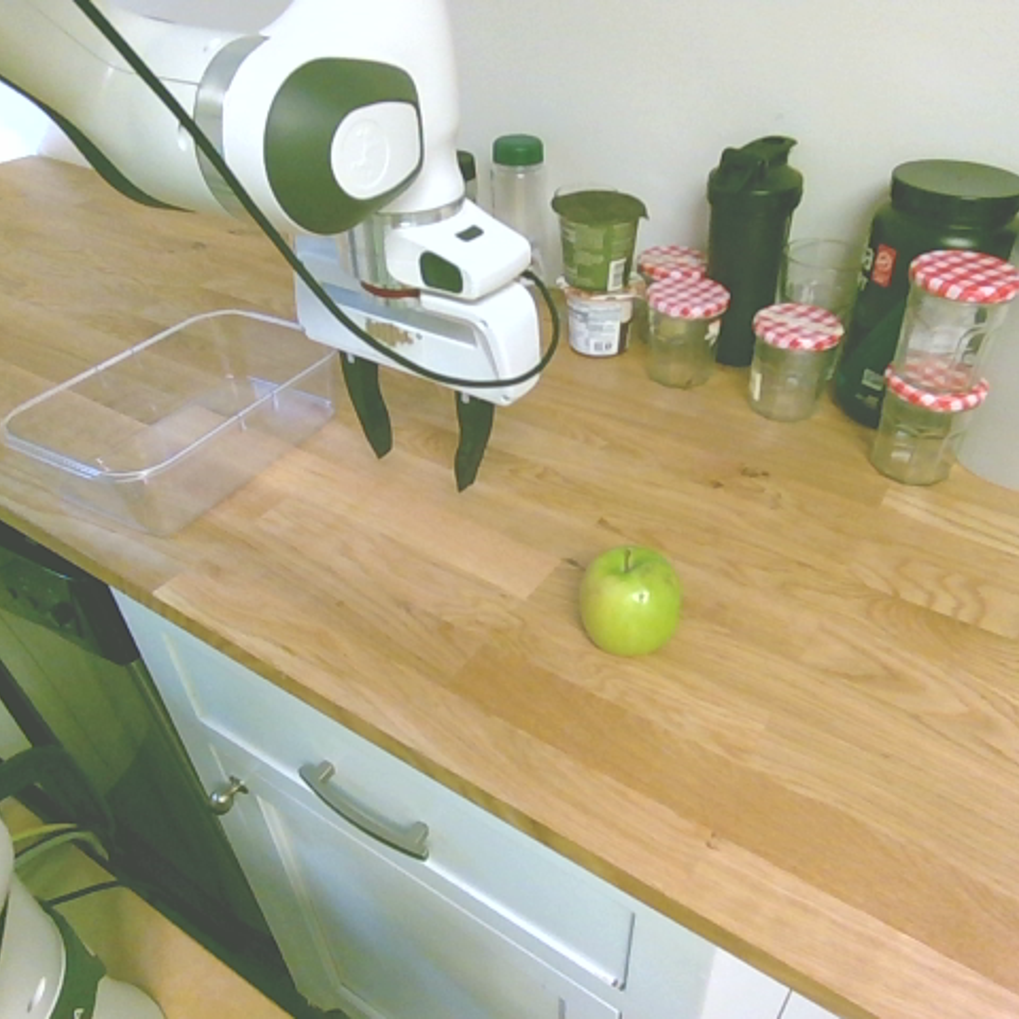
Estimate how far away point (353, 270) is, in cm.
53.9
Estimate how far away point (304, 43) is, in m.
0.406
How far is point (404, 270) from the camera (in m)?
0.524
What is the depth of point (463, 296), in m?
0.516
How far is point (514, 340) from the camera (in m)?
0.541
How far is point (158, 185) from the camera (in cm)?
45.3
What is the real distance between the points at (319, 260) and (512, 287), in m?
0.150
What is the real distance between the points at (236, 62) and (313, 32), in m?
0.040
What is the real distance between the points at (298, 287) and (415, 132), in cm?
20.1
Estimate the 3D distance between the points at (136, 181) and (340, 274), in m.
0.150
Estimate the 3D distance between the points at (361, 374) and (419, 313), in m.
0.097
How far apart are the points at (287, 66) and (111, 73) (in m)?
0.103
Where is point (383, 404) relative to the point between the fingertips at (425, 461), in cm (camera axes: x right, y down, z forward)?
-3.3, -4.5, -0.8
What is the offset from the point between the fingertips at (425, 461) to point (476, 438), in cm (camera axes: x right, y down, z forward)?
4.6, -1.4, -5.2
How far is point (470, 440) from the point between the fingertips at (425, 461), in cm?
7.3
